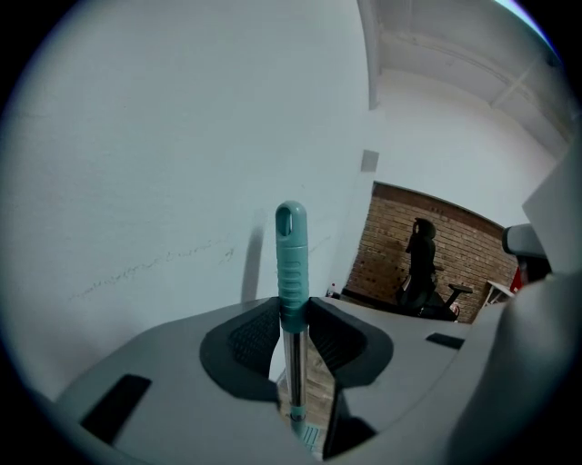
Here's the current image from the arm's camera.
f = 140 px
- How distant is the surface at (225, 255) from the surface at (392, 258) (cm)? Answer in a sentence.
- distance from the surface at (392, 258) to the surface at (225, 255) is roughly 180.0cm
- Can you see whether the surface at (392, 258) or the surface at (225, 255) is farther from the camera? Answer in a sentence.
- Between the surface at (392, 258) and the surface at (225, 255), the greater distance from the camera belongs to the surface at (392, 258).
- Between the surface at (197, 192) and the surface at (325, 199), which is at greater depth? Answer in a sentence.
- Ranking the surface at (197, 192) and the surface at (325, 199) by depth, the farther comes out as the surface at (325, 199).
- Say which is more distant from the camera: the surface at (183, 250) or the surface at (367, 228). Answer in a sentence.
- In terms of distance to the camera, between the surface at (183, 250) and the surface at (367, 228) the larger belongs to the surface at (367, 228).
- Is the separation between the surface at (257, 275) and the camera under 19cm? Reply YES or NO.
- YES
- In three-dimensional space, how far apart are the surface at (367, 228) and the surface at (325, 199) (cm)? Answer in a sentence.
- The 3D distance between the surface at (367, 228) and the surface at (325, 199) comes to 145.4cm.
